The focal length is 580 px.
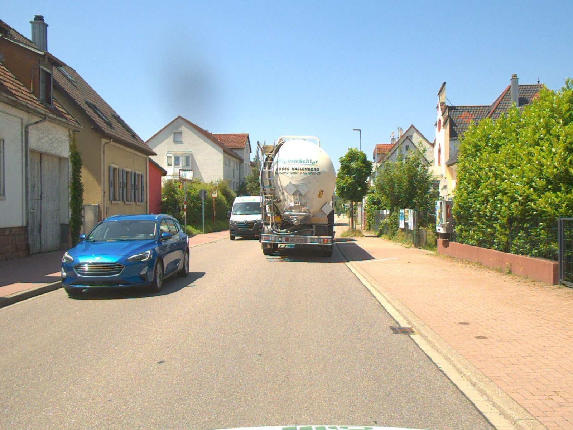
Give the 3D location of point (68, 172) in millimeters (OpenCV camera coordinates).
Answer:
(-8374, -1567, 22383)

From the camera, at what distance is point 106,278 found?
10877 mm

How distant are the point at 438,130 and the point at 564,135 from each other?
4646cm

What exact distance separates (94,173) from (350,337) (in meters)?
21.5

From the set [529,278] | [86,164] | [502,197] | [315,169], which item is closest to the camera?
[529,278]

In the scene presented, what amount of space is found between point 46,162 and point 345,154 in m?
18.8

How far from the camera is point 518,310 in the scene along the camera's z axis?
29.0 ft

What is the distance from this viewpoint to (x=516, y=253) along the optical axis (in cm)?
1353

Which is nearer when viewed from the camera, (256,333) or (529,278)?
(256,333)

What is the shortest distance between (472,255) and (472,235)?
0.60 metres

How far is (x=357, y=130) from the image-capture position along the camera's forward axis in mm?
49788

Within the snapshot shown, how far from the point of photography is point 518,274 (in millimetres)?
13115

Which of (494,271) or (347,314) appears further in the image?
(494,271)

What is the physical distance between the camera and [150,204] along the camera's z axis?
36.6 metres

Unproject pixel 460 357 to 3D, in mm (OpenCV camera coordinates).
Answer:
(1861, 1447, 6154)

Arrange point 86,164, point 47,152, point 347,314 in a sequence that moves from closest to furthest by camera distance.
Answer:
point 347,314 → point 47,152 → point 86,164

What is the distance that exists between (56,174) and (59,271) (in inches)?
328

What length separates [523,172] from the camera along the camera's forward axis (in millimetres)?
12716

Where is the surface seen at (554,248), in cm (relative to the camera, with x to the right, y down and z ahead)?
(546, 65, 1171)

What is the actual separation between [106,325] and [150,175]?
29.3m

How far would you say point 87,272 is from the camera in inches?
430

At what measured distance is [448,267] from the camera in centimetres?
1565

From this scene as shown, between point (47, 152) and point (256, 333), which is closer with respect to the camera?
point (256, 333)
